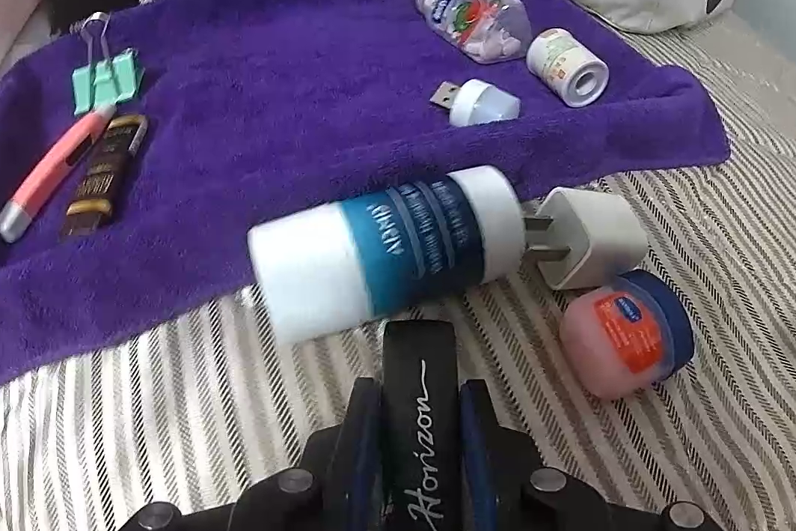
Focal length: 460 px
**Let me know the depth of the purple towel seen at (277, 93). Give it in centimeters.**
Its depth is about 20.0 centimeters.

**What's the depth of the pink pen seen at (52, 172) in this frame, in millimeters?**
I'd estimate 159 millimeters.

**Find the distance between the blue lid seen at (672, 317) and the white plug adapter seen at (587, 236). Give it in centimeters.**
It's about 3.6 centimeters.

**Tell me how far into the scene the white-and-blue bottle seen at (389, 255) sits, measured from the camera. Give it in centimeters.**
I'd say 11.9 centimeters.

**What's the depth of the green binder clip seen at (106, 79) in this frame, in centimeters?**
I'd estimate 19.0 centimeters.

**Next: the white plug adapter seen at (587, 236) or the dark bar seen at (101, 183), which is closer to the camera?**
It's the white plug adapter.

